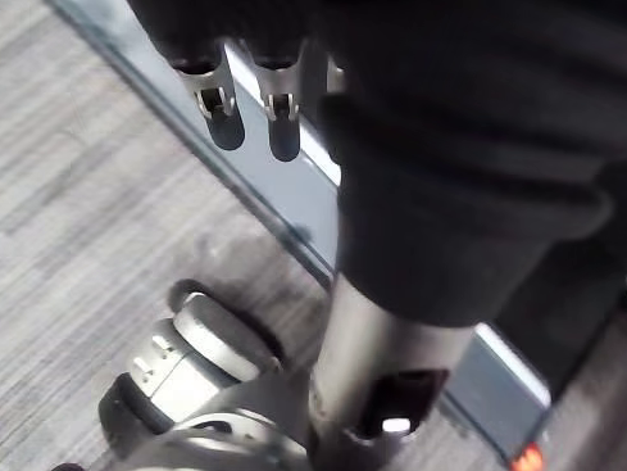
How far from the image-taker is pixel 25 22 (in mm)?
526

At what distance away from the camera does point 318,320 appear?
0.550 meters

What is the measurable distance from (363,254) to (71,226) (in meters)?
0.542

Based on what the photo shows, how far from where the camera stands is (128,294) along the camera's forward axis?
1.670 ft

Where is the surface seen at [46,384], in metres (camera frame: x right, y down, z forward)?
(-0.327, 0.183, 0.483)

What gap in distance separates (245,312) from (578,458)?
2.015 ft

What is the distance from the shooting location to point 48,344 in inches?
19.20

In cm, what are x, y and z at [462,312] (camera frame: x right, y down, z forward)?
(2.6, 1.3, 6.6)

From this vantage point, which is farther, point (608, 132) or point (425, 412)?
point (425, 412)

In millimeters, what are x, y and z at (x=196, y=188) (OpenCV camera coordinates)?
(-159, -65, 537)

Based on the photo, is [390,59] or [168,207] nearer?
[390,59]

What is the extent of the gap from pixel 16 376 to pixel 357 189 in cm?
58.3

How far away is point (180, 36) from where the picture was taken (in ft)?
0.369

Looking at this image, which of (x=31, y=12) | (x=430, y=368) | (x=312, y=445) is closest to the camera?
(x=430, y=368)

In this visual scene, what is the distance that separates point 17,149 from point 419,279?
60.2 centimetres

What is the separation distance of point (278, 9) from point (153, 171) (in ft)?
1.584

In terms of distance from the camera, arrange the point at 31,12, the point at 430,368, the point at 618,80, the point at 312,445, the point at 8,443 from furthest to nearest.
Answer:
the point at 31,12 → the point at 8,443 → the point at 312,445 → the point at 430,368 → the point at 618,80

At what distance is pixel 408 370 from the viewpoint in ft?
0.240

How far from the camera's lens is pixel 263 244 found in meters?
0.547

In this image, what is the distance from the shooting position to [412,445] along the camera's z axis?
0.572m

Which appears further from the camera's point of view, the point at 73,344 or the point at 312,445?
the point at 73,344

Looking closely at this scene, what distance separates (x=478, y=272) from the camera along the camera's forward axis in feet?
0.202

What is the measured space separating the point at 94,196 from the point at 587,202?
1.845 feet
